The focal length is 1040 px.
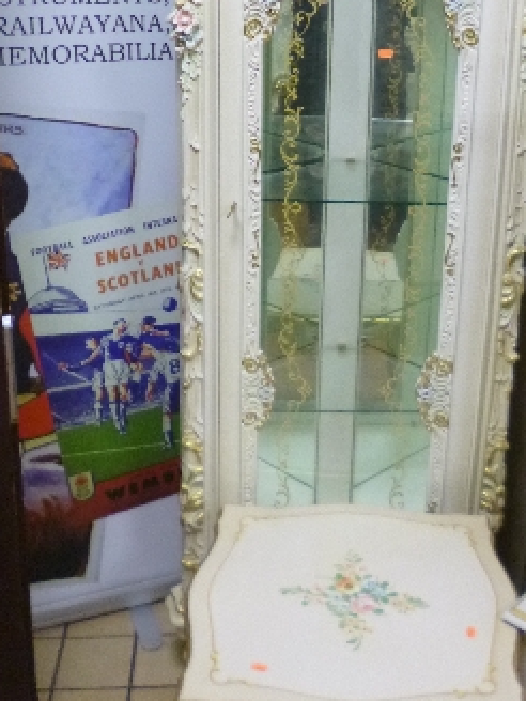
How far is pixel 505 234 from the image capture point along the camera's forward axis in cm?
161

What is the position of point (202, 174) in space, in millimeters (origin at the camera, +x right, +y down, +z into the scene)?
(-93, -268, 1580)

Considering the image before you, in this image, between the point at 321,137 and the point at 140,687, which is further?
the point at 140,687

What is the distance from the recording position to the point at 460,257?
1.62 metres

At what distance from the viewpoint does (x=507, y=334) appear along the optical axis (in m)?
1.68

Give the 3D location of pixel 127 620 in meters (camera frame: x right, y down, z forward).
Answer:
(-0.29, 0.57, 2.39)

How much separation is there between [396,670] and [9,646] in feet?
2.27

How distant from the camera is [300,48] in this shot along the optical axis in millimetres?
1618

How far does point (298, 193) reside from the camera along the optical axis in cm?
171

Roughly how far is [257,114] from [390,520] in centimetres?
71

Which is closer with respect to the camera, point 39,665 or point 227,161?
point 227,161

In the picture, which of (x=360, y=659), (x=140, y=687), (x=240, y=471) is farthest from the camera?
(x=140, y=687)

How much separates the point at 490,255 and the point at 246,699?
73cm

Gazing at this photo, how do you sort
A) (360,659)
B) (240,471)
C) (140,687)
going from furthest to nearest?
(140,687) > (240,471) > (360,659)

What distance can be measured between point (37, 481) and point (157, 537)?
0.29 metres

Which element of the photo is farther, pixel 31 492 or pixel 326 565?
pixel 31 492

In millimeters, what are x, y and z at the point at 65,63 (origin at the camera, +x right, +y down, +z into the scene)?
(-367, -532, 1919)

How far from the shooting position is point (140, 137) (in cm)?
203

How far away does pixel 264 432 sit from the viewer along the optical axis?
183 centimetres

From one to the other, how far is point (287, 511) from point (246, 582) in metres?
0.18

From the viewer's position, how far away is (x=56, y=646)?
232 centimetres

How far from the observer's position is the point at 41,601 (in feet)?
7.62
